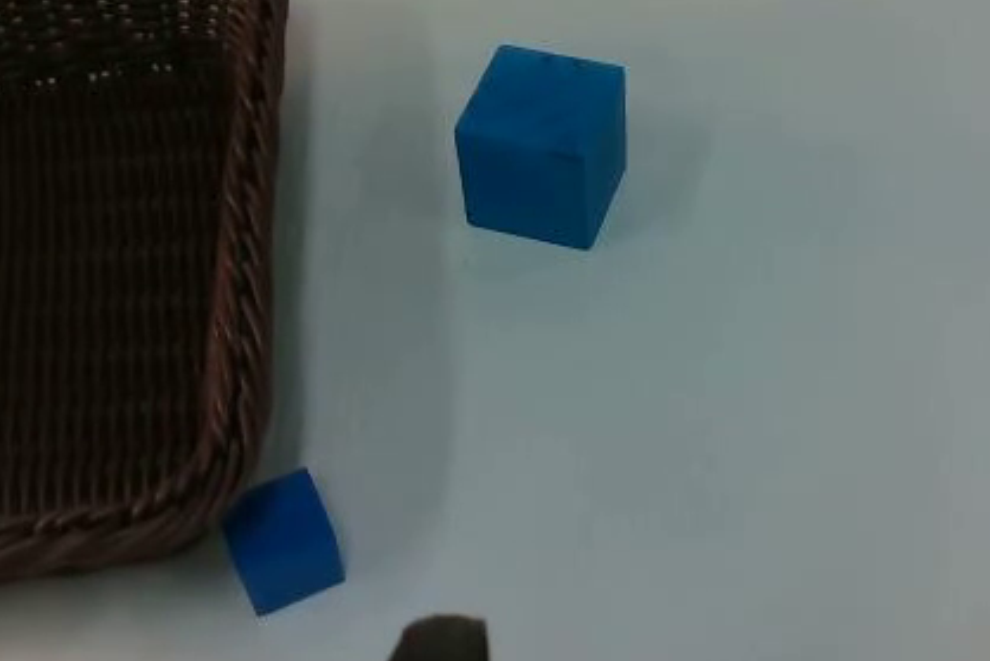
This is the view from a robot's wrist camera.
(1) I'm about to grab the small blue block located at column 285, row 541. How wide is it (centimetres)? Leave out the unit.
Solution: 3.0
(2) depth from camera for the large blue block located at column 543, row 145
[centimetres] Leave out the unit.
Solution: 49.5
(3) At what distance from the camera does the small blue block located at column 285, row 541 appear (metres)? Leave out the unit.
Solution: 0.424
